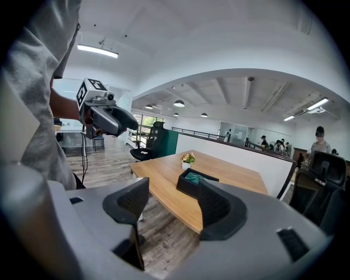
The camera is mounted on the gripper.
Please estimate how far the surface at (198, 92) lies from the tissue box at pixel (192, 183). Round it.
Roughly 4.9 meters

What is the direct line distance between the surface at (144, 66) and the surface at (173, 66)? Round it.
Roughly 1.6 meters

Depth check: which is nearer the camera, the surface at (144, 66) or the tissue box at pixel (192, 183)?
The tissue box at pixel (192, 183)

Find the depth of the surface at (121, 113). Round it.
Roughly 0.2 meters

